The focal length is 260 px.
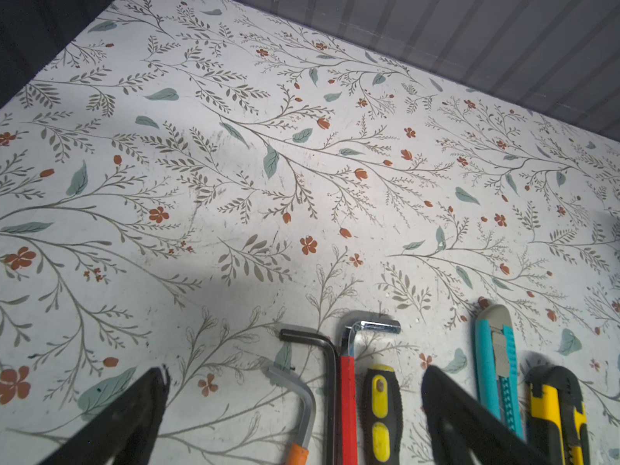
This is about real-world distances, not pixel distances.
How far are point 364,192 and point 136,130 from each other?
230mm

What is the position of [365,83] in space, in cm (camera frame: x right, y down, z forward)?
(7.5, -19.1, 36.6)

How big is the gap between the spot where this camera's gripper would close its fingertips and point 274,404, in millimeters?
102

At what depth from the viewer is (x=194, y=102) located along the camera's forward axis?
0.270 metres

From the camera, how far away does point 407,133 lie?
0.342 m

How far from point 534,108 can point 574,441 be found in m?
0.500

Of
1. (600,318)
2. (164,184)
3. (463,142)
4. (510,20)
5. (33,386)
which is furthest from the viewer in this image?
(510,20)

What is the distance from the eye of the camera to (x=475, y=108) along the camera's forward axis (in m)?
0.412

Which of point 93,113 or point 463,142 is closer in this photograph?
point 93,113

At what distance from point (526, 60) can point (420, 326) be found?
18.29 inches

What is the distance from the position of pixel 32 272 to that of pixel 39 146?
0.351ft

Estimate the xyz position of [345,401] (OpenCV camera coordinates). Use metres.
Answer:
(0.024, 0.109, 0.182)

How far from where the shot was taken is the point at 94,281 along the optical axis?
0.175 m

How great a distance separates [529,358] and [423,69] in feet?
1.405

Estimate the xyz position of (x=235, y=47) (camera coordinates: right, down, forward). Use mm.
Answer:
(-96, -219, 327)

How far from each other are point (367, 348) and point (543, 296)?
20.8 cm

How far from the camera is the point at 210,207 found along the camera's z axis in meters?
0.223

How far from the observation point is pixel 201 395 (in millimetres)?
166

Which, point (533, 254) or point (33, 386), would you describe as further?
point (533, 254)

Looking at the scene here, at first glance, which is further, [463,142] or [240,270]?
[463,142]

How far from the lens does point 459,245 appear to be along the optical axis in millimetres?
284

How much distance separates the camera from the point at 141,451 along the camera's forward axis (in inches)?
3.07

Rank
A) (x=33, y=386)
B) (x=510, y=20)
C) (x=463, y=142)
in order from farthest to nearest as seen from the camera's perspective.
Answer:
(x=510, y=20), (x=463, y=142), (x=33, y=386)

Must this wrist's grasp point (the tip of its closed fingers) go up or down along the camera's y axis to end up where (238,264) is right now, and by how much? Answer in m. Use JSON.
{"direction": "up", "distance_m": 0.027}

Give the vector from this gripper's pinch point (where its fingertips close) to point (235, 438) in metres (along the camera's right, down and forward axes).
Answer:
(-0.040, 0.070, 0.068)

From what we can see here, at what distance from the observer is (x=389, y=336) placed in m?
0.221

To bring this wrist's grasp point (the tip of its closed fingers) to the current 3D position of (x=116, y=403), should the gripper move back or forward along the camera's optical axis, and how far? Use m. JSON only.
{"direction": "back", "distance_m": 0.023}
